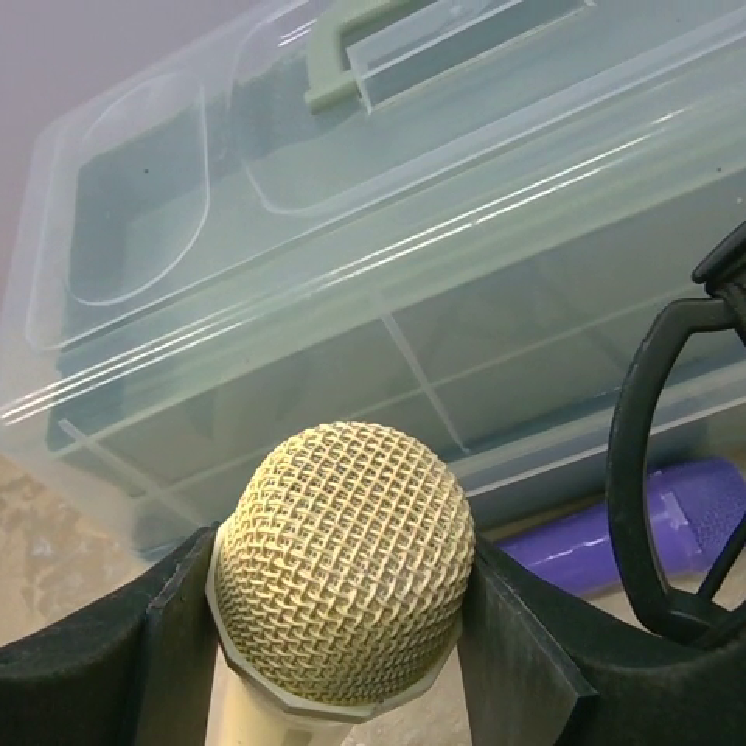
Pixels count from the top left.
1. Held up as a printed transparency and seen from its printed side, which side of the purple microphone at (700, 496) would the cream microphone at (342, 552) be on, right or left? Answer in JSON.
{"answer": "left"}
2. Once the picture is given a quarter turn to the right, is the purple microphone at (700, 496) positioned lower or higher than the cream microphone at (342, 552)? Answer in JSON.
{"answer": "lower"}
